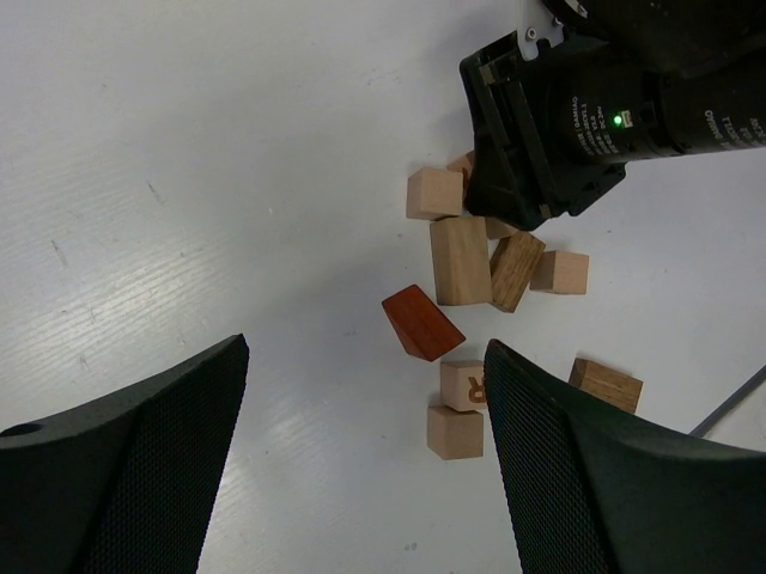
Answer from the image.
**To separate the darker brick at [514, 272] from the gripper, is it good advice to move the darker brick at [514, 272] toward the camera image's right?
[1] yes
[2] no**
1

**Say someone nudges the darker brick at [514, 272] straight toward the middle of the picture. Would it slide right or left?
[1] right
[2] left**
2

